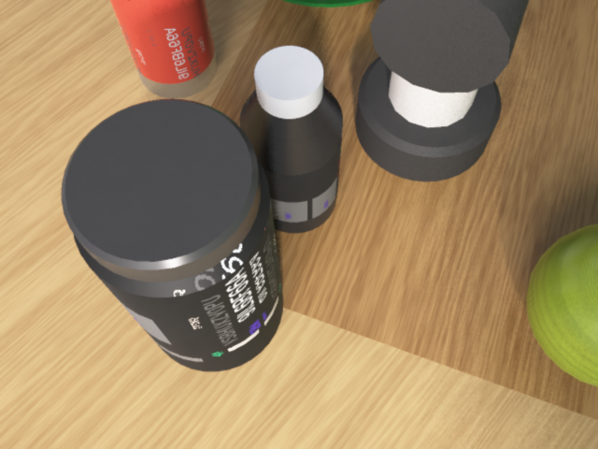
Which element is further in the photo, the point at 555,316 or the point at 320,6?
the point at 320,6

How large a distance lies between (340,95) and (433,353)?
174mm

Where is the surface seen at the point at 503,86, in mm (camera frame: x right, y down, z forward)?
(133, -90, 395)

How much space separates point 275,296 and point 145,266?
10.0cm

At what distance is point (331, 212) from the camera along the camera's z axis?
35.4 centimetres

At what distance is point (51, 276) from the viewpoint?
34.3cm

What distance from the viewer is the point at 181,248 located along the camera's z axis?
193 mm

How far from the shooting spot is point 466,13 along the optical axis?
24.9 cm

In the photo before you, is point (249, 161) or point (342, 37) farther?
point (342, 37)

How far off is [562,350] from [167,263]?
0.188m

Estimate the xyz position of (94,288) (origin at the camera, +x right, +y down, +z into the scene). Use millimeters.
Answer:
(-114, 36, 339)

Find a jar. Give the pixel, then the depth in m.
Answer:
(179, 229), 0.196 m

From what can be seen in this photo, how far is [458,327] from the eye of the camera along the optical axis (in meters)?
0.325

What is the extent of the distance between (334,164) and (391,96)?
0.069 m

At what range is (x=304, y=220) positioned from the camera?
33.7 cm

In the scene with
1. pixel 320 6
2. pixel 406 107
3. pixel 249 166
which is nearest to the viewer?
pixel 249 166

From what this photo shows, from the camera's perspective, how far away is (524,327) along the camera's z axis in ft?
1.065

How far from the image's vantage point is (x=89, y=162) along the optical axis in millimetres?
208
